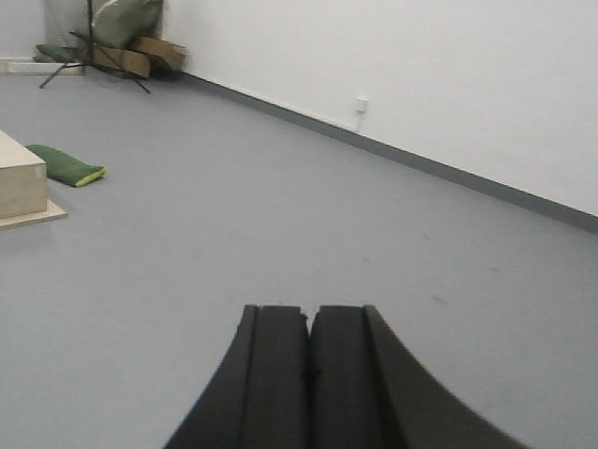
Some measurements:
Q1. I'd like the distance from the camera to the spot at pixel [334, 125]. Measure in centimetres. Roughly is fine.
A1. 390 cm

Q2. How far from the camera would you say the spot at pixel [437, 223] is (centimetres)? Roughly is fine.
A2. 269 cm

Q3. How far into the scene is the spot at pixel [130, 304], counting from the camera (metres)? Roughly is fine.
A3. 1.68 m

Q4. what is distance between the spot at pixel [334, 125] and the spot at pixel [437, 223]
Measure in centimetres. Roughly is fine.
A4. 149 cm

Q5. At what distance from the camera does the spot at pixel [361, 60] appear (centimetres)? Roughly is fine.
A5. 363 cm

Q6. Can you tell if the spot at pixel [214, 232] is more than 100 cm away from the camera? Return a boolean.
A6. True

